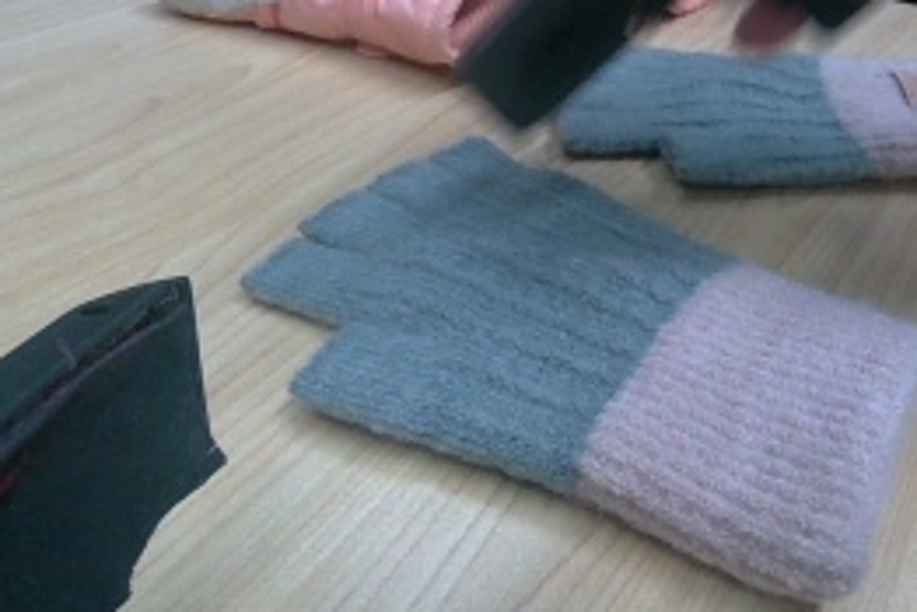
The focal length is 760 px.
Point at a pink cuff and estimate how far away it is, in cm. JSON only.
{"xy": [764, 421], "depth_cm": 14.7}
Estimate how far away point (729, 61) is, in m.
0.313
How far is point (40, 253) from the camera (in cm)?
21.5
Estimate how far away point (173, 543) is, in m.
0.143
